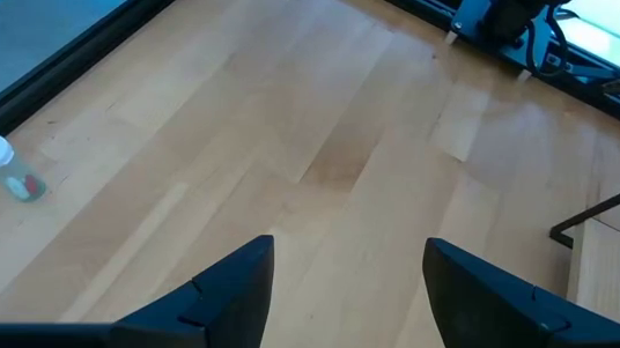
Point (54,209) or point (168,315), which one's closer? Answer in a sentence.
Between point (168,315) and point (54,209), the lens is nearest to point (168,315).
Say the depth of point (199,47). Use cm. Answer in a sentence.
Point (199,47) is at a depth of 42.5 centimetres.
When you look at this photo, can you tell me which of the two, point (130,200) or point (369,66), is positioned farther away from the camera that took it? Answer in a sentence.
When point (130,200) and point (369,66) are compared by camera distance, the farther is point (369,66).
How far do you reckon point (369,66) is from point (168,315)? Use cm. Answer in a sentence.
The distance separating point (369,66) and point (168,315) is roughly 43.3 centimetres.
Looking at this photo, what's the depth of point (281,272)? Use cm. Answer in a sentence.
Seen from the camera, point (281,272) lies at a depth of 31.7 centimetres.
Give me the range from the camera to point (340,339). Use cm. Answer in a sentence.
Point (340,339) appears at a camera distance of 29.7 centimetres.
